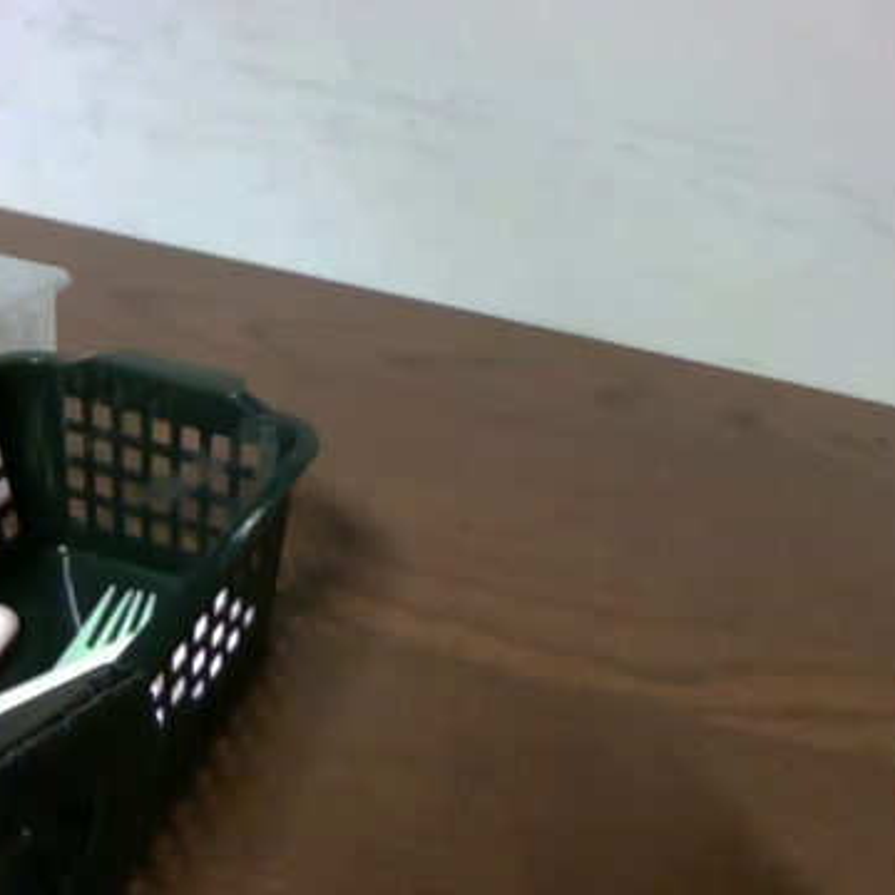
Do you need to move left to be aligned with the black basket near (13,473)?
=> yes
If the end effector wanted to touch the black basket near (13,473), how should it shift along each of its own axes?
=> 0.196 m to the left; 0.065 m down; 0.198 m forward
